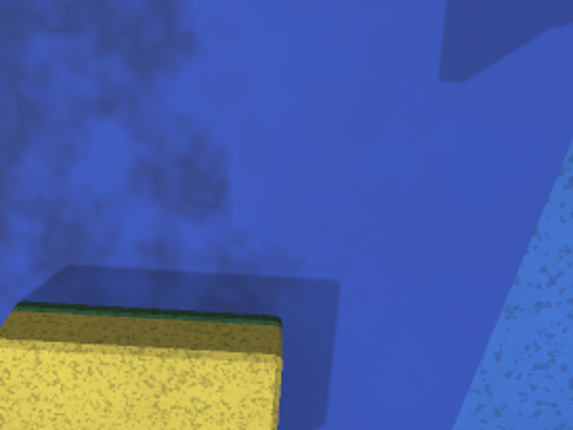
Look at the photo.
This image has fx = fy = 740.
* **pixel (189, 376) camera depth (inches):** 9
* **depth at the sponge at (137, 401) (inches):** 9
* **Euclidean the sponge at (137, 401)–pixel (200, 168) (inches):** 3
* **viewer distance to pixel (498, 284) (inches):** 10
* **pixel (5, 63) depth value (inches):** 9
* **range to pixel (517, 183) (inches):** 9
